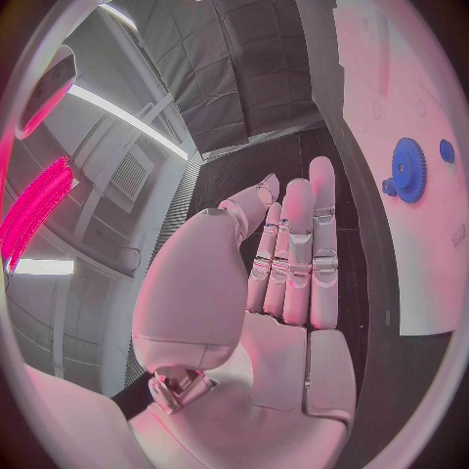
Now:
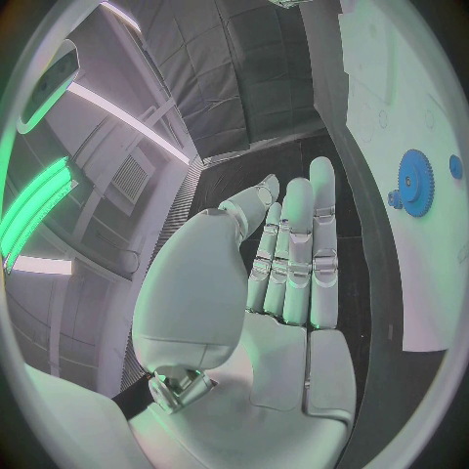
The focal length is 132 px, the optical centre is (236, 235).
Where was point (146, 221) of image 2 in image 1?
[146, 218]
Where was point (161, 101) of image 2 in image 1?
[159, 97]
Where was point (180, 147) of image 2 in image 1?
[178, 142]
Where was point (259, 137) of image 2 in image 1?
[258, 130]
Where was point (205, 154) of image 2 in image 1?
[204, 149]
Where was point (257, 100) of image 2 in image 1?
[255, 93]
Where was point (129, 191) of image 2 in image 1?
[128, 188]
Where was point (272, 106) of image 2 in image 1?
[270, 99]
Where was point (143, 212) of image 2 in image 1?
[143, 209]
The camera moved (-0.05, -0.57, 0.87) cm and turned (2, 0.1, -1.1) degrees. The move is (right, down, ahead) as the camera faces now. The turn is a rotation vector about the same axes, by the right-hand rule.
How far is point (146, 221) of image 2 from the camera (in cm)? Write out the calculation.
Match in image 1: (146, 218)
Lens distortion: too large to triangulate
Depth by eye: about 153.3 cm
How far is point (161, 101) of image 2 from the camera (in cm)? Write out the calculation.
Match in image 1: (159, 97)
Lens distortion: too large to triangulate
Depth by eye: about 145.2 cm
